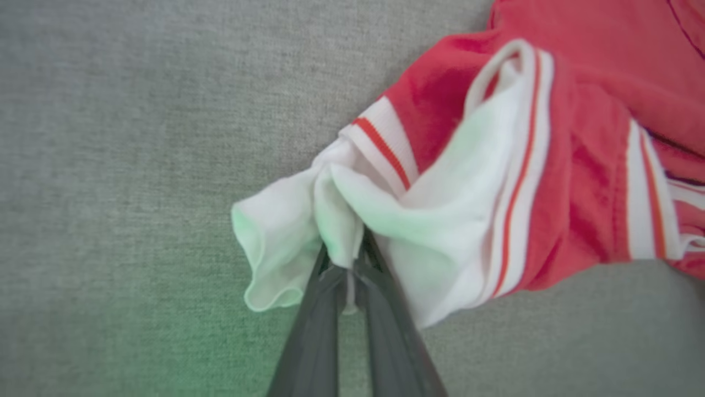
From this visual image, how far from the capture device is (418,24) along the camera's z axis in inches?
4.97

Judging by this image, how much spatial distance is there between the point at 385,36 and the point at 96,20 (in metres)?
0.121

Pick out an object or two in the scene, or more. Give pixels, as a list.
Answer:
- garment [551,165]
- white sleeve [286,231]

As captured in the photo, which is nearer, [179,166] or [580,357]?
[179,166]

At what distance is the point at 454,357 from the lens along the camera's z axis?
124mm

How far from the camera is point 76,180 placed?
0.098 meters

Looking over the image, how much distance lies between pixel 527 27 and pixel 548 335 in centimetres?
15.3

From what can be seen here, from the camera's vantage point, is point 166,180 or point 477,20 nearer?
point 166,180

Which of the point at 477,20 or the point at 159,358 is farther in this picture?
the point at 477,20

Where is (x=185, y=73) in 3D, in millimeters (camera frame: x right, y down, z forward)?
(-67, -48, 107)

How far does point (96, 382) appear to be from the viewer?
0.321ft

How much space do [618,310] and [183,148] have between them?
0.227 metres

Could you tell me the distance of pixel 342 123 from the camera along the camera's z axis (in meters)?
0.115

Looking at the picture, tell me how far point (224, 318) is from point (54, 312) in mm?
63

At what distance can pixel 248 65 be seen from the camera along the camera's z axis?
111 millimetres

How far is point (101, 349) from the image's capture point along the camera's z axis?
3.86 inches

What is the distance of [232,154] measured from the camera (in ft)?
0.351

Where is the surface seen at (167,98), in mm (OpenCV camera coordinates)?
(-72, -37, 105)
